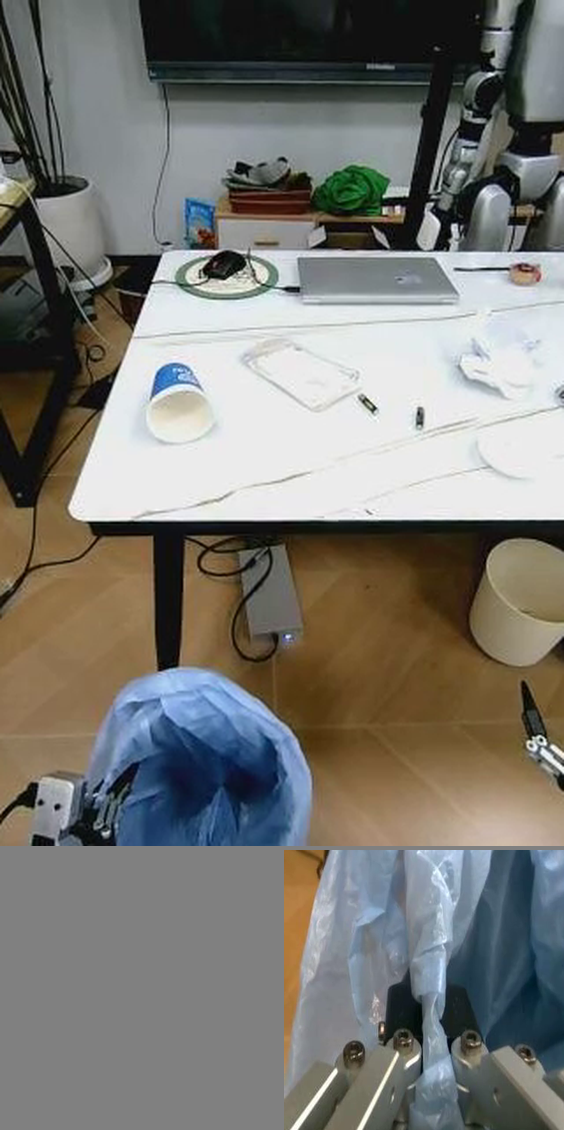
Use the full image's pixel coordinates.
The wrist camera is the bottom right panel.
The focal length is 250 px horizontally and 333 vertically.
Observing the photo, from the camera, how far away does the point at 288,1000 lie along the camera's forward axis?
603mm

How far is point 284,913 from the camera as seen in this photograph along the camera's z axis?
69.5 cm

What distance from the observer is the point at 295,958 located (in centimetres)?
65.3

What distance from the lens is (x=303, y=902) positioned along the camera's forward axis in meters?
0.731

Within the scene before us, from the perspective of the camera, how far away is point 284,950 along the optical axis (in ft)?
2.136

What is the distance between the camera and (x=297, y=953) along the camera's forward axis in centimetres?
66.0
